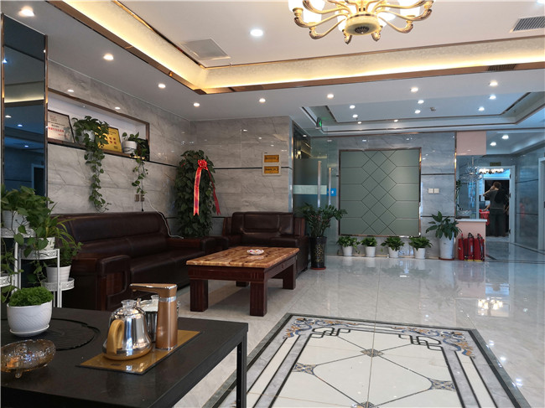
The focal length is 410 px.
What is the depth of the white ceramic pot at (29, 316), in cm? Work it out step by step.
Edge pixels: (7, 317), (51, 317)
Real span: about 15.0 cm
Span in pixels = 51 - 7 = 44 px
Distance = focal length * real span / span in pixels = 410 * 15.0 / 44 = 139.8 cm
